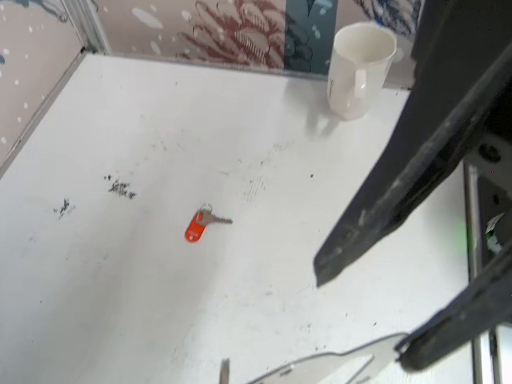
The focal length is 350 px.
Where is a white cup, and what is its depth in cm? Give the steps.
Pixel: (364, 47)
Opposite edges: (330, 60), (384, 80)
Span in the image = sqrt((384 - 330)^2 + (80 - 60)^2) = 58 px
True span: about 8.0 cm
Depth = focal length * true span / span in the image = 350 * 8.0 / 58 = 48.3 cm
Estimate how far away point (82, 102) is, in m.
0.662
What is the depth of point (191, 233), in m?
0.496
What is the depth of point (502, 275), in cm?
7.2
